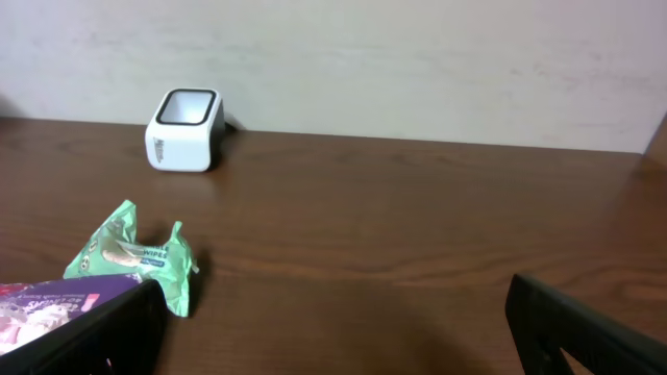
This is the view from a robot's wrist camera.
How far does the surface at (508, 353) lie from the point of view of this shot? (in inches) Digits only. 10.3
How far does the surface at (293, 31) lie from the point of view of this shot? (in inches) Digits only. 20.1
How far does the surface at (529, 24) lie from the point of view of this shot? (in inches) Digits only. 19.2
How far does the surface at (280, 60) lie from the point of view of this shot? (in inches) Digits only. 21.0
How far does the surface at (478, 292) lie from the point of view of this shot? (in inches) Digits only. 12.3
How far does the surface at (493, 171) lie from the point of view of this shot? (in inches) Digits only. 20.5
